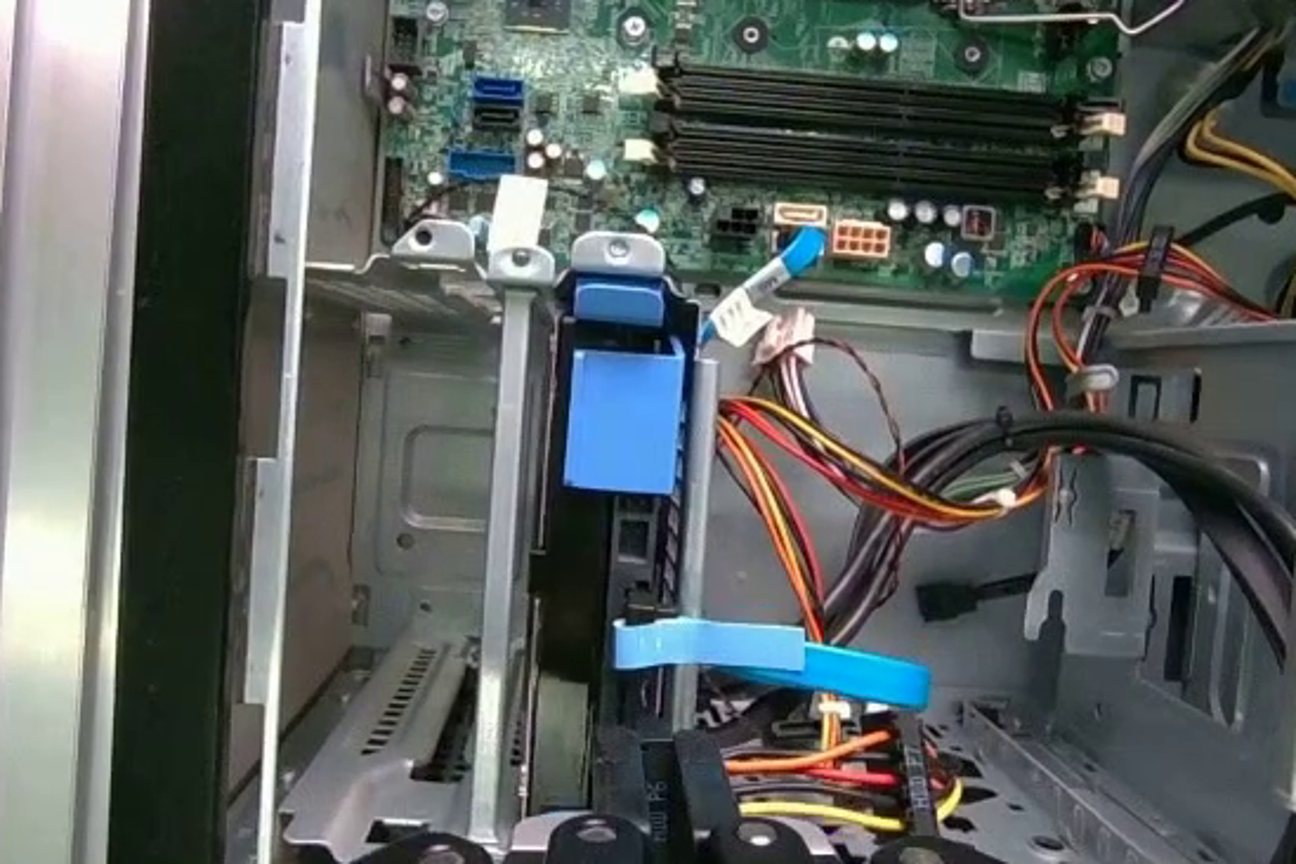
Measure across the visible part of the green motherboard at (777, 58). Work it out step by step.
Real size ≈ 24.5 cm
Edge pixels: (389, 43), (1113, 71)
Size in the image = √((1113 - 389)² + (71 - 43)²) = 725 px
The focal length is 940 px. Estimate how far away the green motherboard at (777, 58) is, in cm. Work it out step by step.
Distance = focal length · real size / size in the image = 940 · 24.5 / 725 = 31.8 cm
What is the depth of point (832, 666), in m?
0.167
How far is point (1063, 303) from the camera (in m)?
0.302
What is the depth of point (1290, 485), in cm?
22.7
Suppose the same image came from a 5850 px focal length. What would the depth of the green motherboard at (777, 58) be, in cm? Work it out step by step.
Distance = focal length · real size / size in the image = 5850 · 24.5 / 725 = 197.7 cm
